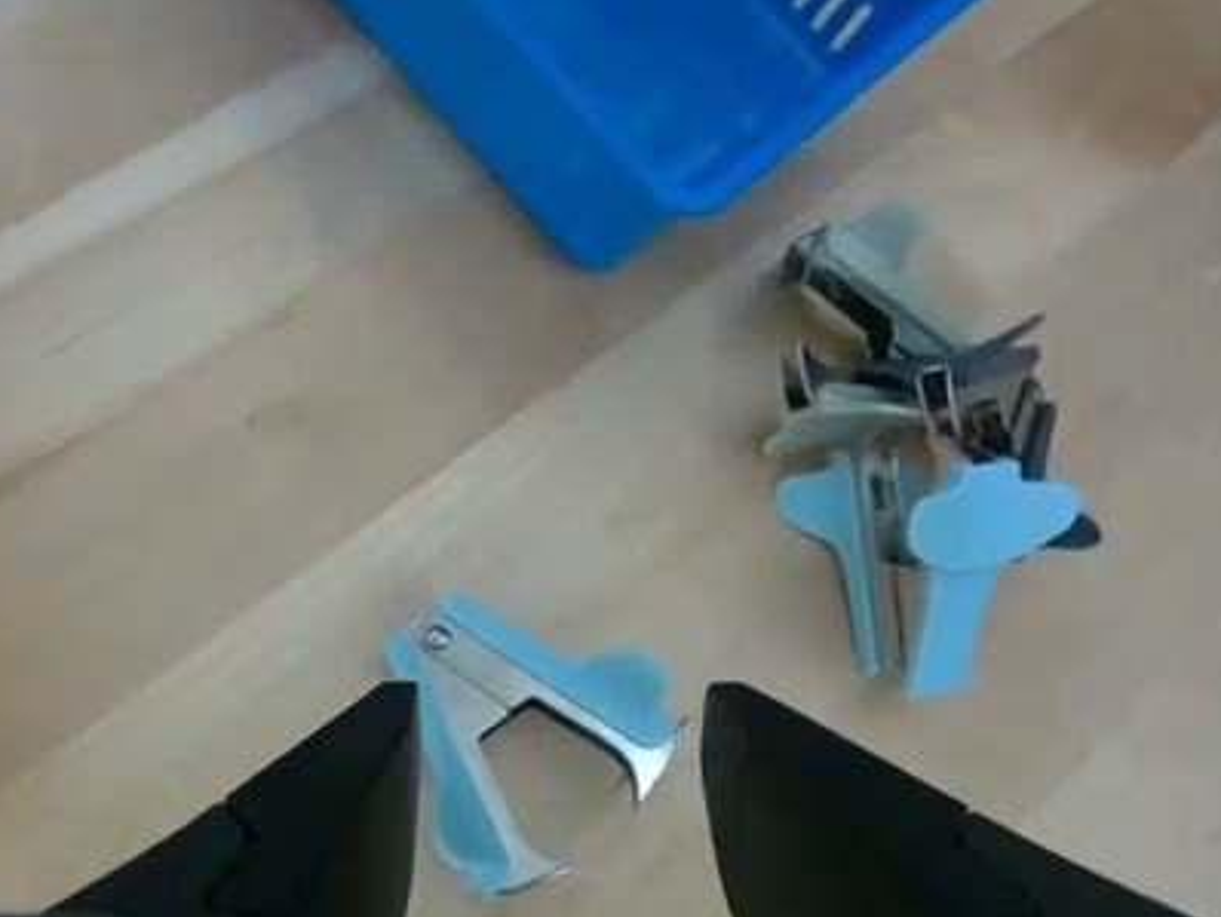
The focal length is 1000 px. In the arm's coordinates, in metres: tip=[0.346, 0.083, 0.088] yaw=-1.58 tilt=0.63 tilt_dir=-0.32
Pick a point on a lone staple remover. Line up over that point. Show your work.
Lone staple remover: at (498, 673)
Spot straight below the gripper: (417, 761)
Error right in the picture ≈ 0.013 m
Error up in the picture ≈ 0.016 m
Picture right, in the arm's axes = (cos(yaw), sin(yaw)) = (cos(-1.58), sin(-1.58)) = (-0.009, -1.000)
Picture up, in the arm's axes = (-sin(yaw), cos(yaw)) = (1.000, -0.009)
Move = error right * picture right + error up * picture up = 0.013 * (-0.009, -1.000) + 0.016 * (1.000, -0.009) = (0.016, -0.013) m
New position = tip + move = (0.346, 0.083) + (0.016, -0.013) = (0.362, 0.070) m
Distance to move = sqrt(0.016^2 + (-0.013)^2) = 0.021 m
Already lined up (within 0.02 m)? 0.021 >= 0.02, so no
